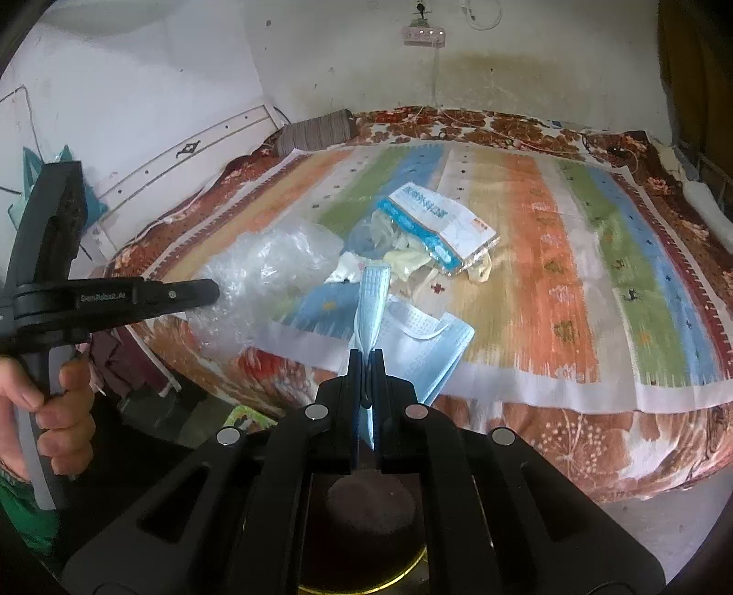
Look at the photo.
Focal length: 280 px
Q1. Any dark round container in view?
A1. Yes

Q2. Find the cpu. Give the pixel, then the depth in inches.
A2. The camera can't see the cpu from here.

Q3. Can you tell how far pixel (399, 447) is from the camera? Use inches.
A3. Measured from the camera, pixel (399, 447) is 2.7 in away.

